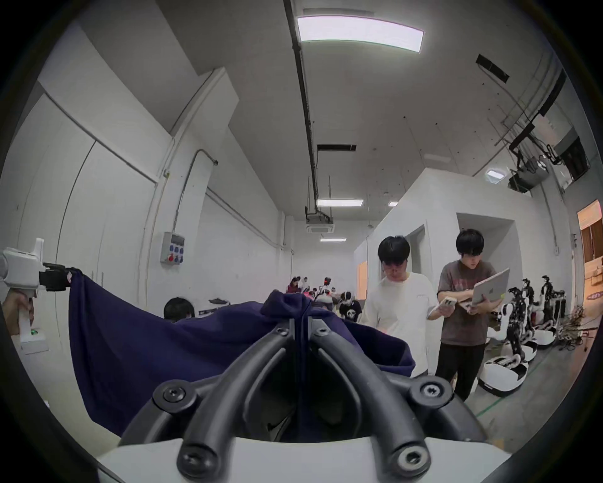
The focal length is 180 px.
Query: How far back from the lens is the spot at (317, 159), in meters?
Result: 5.616 meters.
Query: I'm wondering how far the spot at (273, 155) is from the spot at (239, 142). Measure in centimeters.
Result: 118.9 centimeters.
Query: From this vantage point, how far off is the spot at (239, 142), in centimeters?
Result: 476.9 centimeters.
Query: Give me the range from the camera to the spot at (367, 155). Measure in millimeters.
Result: 5115 millimeters.
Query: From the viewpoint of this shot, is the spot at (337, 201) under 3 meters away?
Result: No.
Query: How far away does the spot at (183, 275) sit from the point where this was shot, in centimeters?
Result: 232.0 centimeters.
